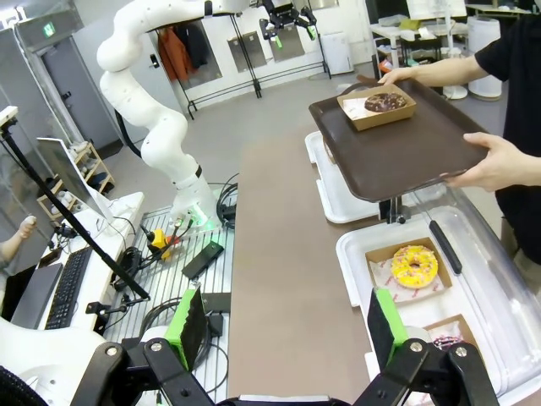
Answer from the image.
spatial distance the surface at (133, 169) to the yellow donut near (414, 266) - 3.59 m
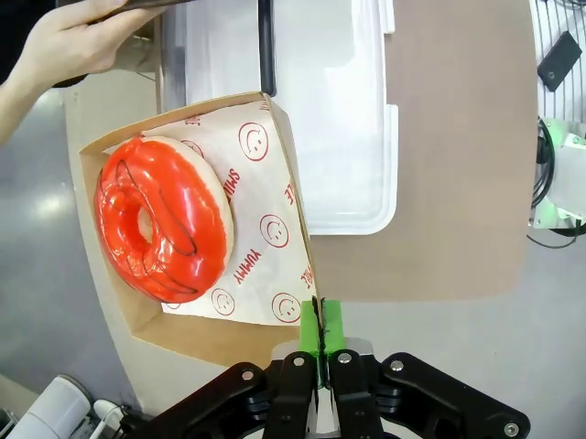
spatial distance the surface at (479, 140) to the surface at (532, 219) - 0.29 m
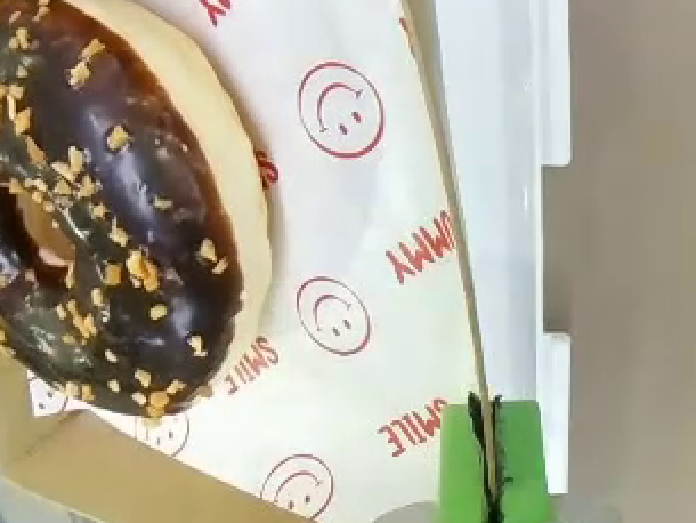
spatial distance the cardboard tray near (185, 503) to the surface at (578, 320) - 0.33 m
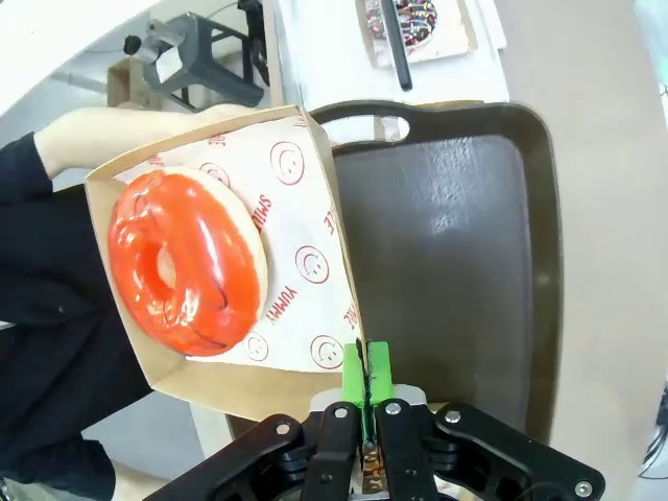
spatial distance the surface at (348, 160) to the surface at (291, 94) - 0.27 m
